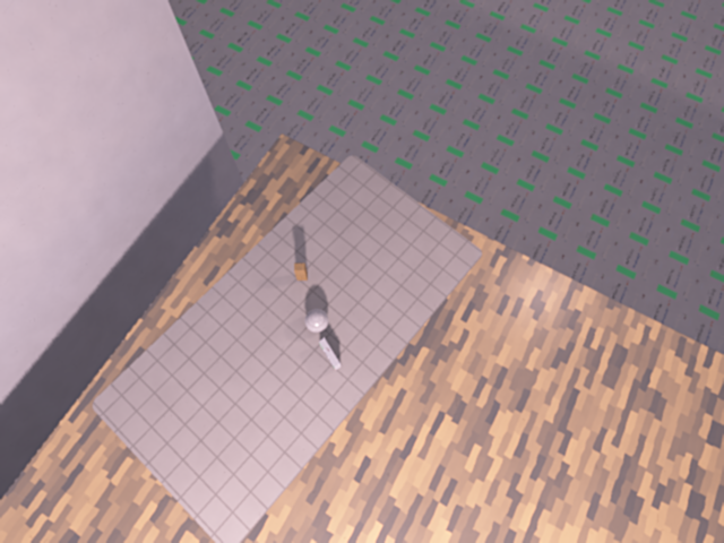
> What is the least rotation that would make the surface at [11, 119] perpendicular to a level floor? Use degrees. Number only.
0
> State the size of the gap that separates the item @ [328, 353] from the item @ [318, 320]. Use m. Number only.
0.017
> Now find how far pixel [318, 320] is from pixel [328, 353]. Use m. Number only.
0.061
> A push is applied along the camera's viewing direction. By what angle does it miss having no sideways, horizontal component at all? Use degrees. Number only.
21
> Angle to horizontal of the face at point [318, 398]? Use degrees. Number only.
0
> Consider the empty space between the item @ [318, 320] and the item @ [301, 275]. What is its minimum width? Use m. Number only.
0.067
